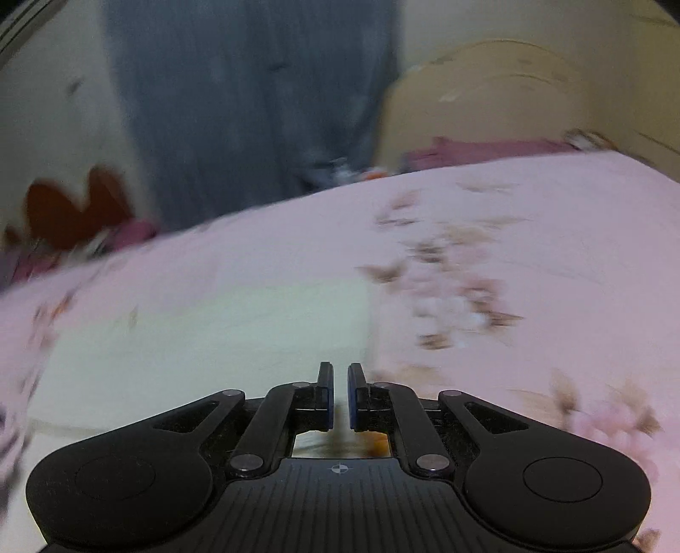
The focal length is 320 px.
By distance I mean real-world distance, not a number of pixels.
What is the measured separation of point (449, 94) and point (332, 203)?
124.8 cm

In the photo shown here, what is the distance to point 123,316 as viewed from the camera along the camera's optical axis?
1.043 feet

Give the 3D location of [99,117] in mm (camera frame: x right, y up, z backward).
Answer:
(-1243, 912, -1086)

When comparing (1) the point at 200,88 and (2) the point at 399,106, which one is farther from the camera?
(2) the point at 399,106

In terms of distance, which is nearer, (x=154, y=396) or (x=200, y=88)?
(x=154, y=396)

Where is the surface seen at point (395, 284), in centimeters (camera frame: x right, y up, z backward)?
(5.0, 0.9, -28.9)

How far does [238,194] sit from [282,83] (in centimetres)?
56.9

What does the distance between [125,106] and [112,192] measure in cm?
46.2

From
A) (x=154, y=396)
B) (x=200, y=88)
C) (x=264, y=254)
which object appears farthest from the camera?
(x=200, y=88)

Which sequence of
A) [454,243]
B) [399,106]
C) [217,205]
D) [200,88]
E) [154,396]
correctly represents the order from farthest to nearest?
[217,205] > [399,106] > [200,88] > [454,243] > [154,396]

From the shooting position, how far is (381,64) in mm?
1115

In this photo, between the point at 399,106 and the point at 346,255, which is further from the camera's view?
the point at 399,106

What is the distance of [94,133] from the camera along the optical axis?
3.697 ft

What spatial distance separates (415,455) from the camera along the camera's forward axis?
6.0 cm

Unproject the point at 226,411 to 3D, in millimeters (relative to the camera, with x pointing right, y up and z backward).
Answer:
(-32, -33, -81)

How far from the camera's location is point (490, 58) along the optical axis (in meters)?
1.101

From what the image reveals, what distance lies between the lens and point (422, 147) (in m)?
1.380

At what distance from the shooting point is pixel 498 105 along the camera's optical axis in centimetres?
124.5

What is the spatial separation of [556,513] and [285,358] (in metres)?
0.215

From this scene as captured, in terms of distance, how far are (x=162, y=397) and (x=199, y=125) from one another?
137.2 centimetres

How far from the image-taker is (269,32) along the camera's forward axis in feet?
3.177

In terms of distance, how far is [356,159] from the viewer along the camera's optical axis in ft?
4.420
